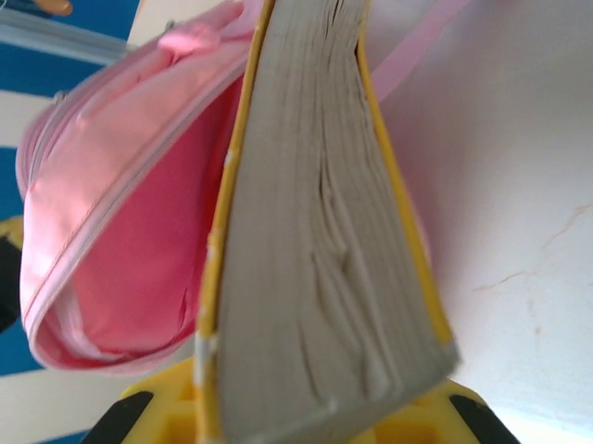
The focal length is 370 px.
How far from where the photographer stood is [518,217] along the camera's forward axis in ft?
0.748

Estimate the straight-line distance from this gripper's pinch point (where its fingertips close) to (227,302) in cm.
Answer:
4.3

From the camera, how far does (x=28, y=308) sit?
19.9 centimetres

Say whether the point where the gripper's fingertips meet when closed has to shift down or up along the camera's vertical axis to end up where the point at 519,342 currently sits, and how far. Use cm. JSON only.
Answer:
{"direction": "down", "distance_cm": 4.2}

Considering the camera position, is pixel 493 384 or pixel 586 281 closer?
pixel 586 281

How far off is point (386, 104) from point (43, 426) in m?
0.775

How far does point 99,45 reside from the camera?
76.2 centimetres

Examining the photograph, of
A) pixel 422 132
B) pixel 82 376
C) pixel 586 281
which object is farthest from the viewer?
pixel 82 376

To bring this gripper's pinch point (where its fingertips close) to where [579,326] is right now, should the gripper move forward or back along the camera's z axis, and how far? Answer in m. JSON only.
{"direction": "forward", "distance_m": 0.106}

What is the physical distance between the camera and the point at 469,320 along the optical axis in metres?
0.254

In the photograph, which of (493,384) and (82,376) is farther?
(82,376)

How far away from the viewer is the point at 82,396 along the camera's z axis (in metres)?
0.679

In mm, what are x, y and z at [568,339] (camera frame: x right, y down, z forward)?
(155, 66, 204)

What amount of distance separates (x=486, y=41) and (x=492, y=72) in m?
0.023

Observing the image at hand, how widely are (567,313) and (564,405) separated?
0.173 feet

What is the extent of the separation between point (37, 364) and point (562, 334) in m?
0.781

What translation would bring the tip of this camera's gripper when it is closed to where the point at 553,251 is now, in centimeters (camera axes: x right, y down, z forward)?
(15.0, -1.7, 11.7)

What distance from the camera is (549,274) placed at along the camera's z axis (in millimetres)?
213

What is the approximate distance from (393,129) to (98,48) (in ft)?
2.397

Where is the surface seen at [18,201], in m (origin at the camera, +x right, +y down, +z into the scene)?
(-0.512, -0.039, 0.667)

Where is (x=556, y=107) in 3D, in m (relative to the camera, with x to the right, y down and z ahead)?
(0.153, -0.067, 0.211)

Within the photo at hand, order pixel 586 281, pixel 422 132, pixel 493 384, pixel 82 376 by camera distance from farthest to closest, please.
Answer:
1. pixel 82 376
2. pixel 422 132
3. pixel 493 384
4. pixel 586 281

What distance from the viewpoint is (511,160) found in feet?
0.760

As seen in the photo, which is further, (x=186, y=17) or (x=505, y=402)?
(x=186, y=17)

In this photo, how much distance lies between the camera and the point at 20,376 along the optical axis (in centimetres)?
63.2

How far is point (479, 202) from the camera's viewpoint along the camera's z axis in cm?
25.0

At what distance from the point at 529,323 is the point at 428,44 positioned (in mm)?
215
